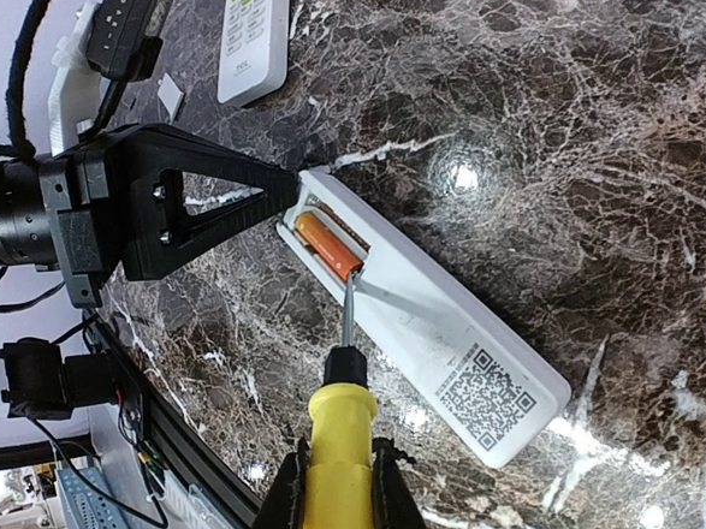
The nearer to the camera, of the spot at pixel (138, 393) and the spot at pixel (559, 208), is the spot at pixel (559, 208).
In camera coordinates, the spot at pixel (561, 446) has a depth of thirteen centimetres.
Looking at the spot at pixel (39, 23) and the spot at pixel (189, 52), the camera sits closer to the spot at pixel (39, 23).
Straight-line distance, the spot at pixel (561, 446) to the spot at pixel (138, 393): thirty-nine centimetres.
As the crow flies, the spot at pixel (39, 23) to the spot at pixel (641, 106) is twenty-one centimetres.
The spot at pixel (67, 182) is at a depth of twelve centimetres.
